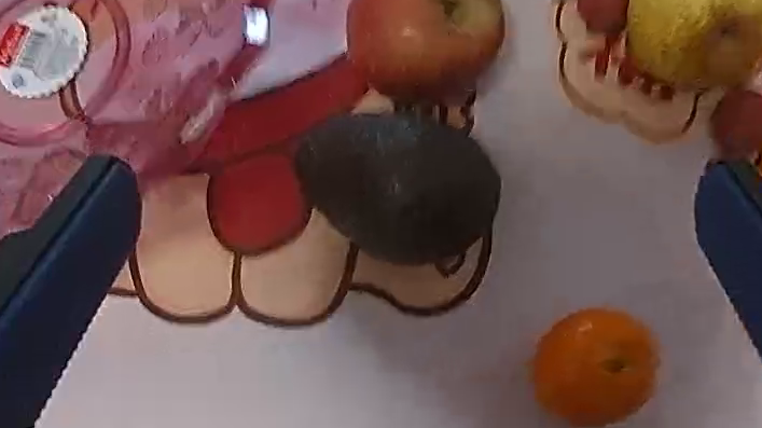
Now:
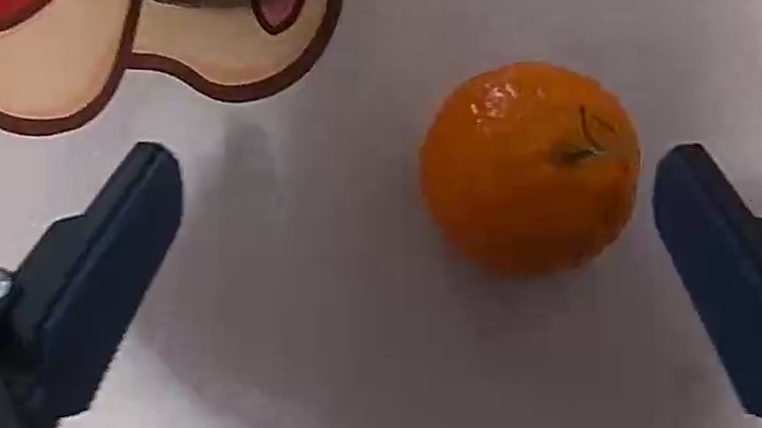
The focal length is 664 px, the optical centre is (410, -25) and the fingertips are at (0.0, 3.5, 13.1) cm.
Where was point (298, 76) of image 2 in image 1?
[460, 302]
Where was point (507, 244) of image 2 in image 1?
[577, 408]
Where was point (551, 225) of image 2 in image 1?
[602, 401]
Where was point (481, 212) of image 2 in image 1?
[562, 391]
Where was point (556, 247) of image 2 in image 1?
[605, 411]
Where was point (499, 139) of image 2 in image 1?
[580, 353]
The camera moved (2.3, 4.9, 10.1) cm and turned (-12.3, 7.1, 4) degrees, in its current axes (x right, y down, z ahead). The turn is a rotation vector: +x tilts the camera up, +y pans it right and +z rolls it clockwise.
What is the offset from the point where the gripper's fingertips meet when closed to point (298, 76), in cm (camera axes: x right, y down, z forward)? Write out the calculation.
Same point in image 1: (460, 302)
Lens distortion: too large to triangulate
Depth by eye ≈ 15.7 cm
Right of the camera = (x - centre x) · depth / focal length = (298 - 410) · 15.7 / 664 = -2.6 cm
Down from the camera = (y - centre y) · depth / focal length = (76 - (-25)) · 15.7 / 664 = 2.4 cm
Offset = (right, down, depth) - fingertips = (-2.6, 2.4, 15.7) - (0.0, 3.5, 13.1) = (-2.6, -1.1, 2.6) cm
Between the fingers? no
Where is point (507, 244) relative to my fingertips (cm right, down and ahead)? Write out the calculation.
Same point in image 1: (577, 408)
Lens distortion: too large to triangulate
Depth by eye ≈ 11.8 cm
Right of the camera ≈ 1.8 cm
Down from the camera ≈ 5.1 cm
Offset = (right, down, depth) - fingertips = (1.8, 5.1, 11.8) - (0.0, 3.5, 13.1) = (1.8, 1.6, -1.3) cm
Between the fingers? maybe
